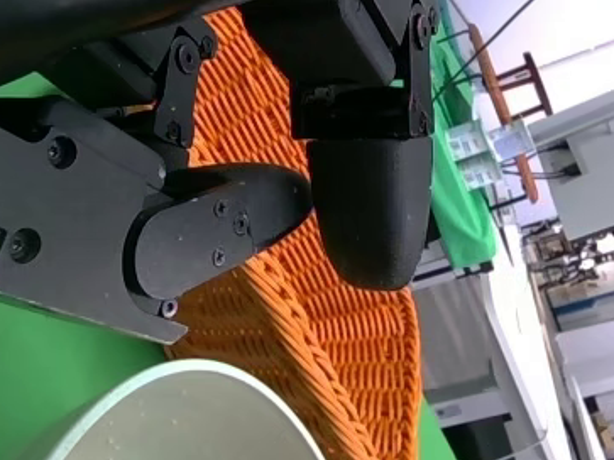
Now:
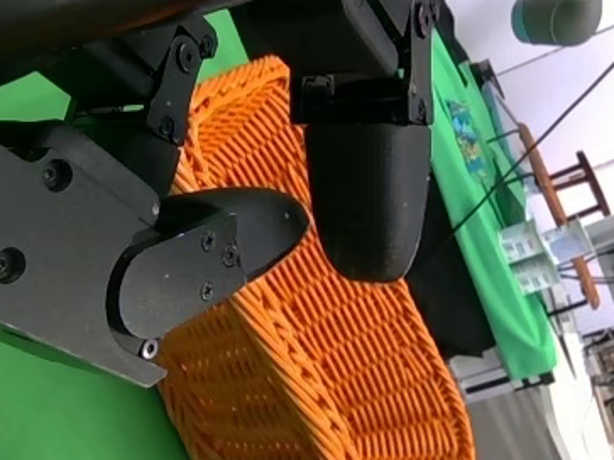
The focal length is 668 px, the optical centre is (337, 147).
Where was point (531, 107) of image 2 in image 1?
[482, 7]
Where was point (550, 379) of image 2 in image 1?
[489, 268]
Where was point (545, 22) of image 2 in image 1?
out of view
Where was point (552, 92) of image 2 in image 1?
out of view
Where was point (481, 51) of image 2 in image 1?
out of view
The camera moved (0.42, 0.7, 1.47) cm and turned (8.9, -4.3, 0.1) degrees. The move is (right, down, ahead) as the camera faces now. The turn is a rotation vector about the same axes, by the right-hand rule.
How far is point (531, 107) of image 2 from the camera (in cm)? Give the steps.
Match in image 1: (482, 7)
Lens distortion: small
Corrected for the turn = (482, 7) rotated by (-8.9, 4.3, -0.1) degrees = (532, 111)
Disparity in y = 111 - 107 = 4 px, too small to triangulate
Depth by eye ≈ 202.1 cm
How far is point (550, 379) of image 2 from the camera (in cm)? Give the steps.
Match in image 1: (489, 268)
Lens distortion: small
Corrected for the turn = (489, 268) rotated by (-8.9, 4.3, -0.1) degrees = (551, 383)
Disparity in y = 383 - 379 = 4 px, too small to triangulate
Depth by eye ≈ 97.9 cm
